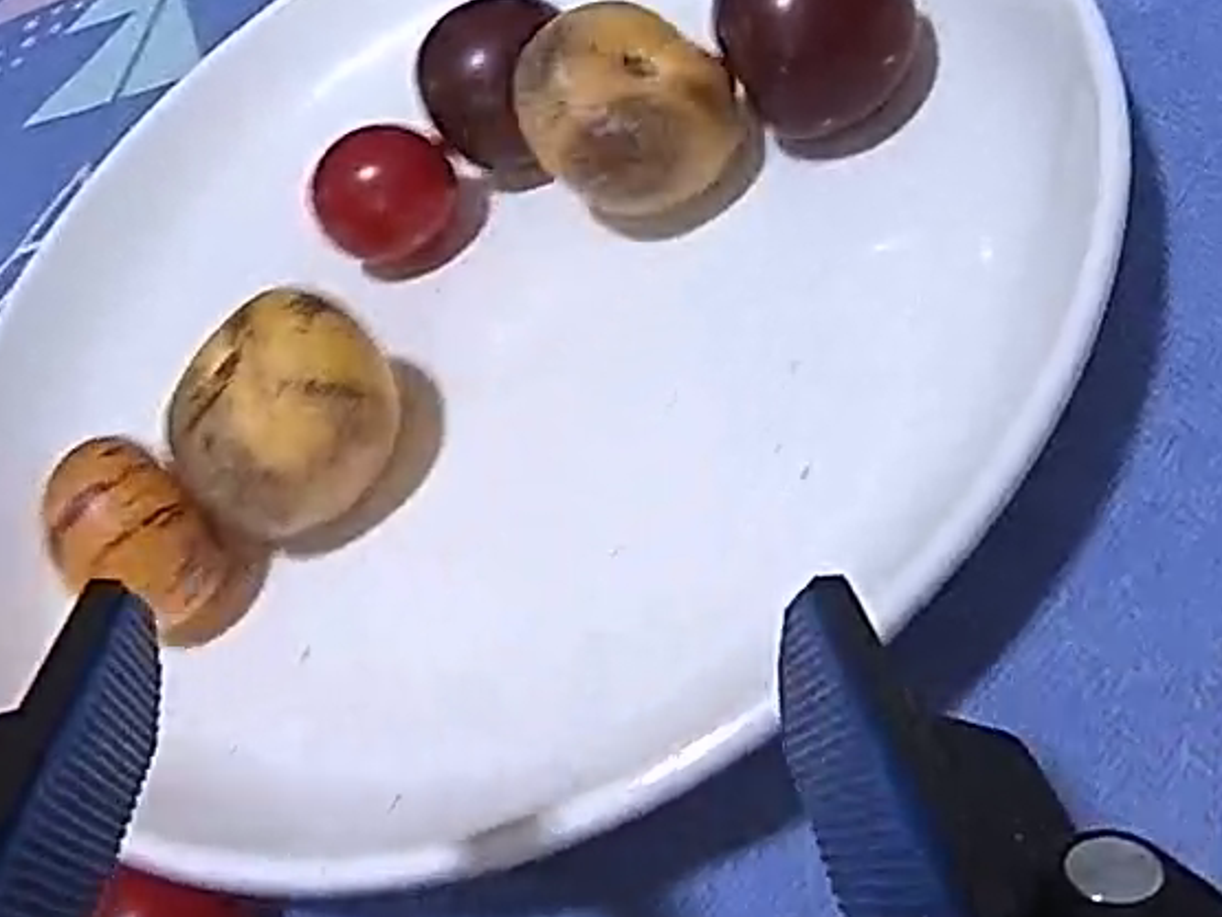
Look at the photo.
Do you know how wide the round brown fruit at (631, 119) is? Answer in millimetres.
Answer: Roughly 45 millimetres.
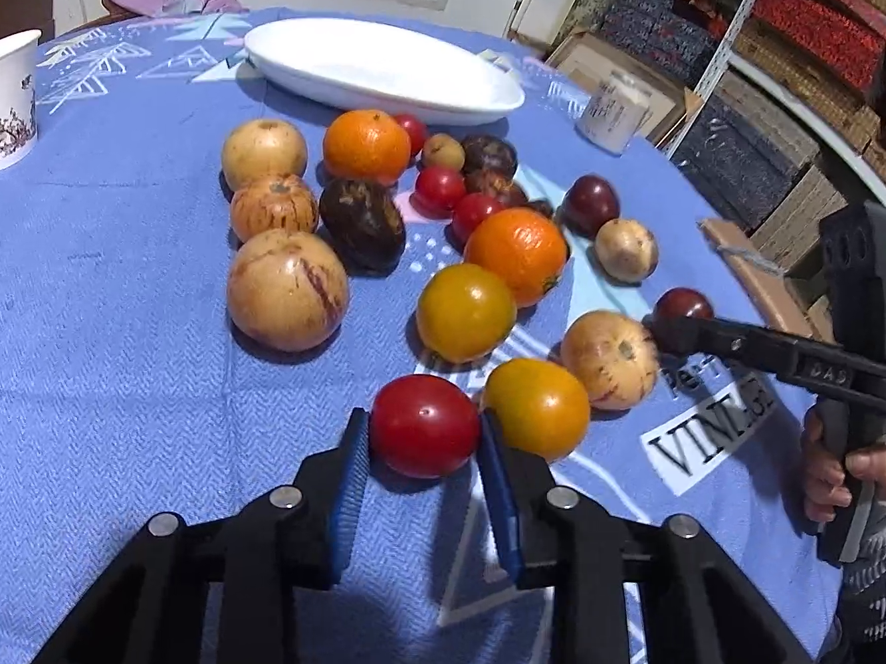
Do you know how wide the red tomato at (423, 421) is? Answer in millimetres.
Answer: Roughly 31 millimetres.
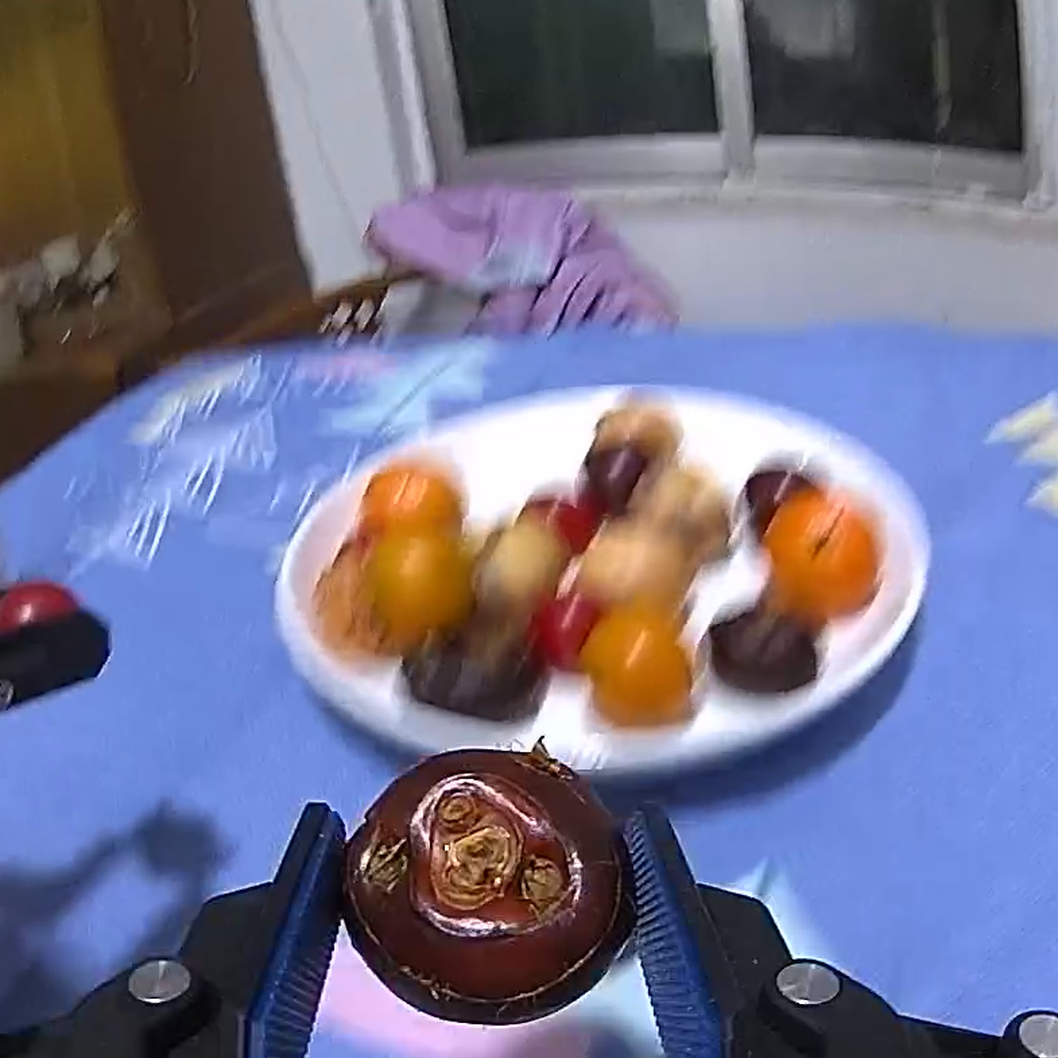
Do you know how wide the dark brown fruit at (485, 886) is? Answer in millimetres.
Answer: Roughly 39 millimetres.
